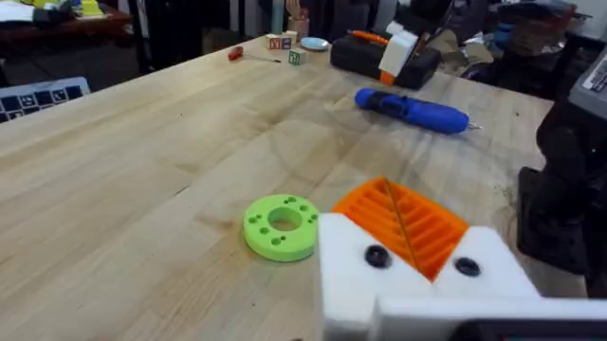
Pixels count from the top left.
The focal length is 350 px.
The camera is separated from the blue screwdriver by 0.60 m.
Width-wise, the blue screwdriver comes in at 0.04 m.
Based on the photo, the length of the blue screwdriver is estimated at 0.24 m.
